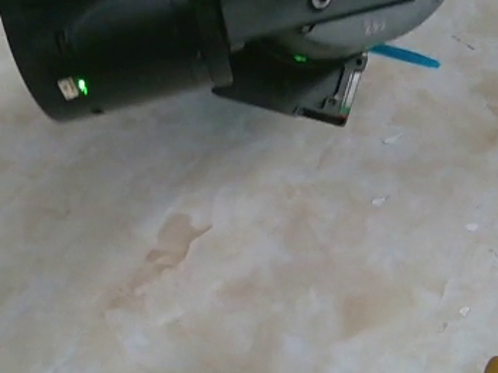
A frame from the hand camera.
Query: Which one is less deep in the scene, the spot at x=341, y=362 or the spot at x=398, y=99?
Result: The spot at x=341, y=362
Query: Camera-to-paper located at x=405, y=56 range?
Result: 37.5 cm
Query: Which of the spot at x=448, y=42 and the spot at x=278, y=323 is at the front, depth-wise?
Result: The spot at x=278, y=323
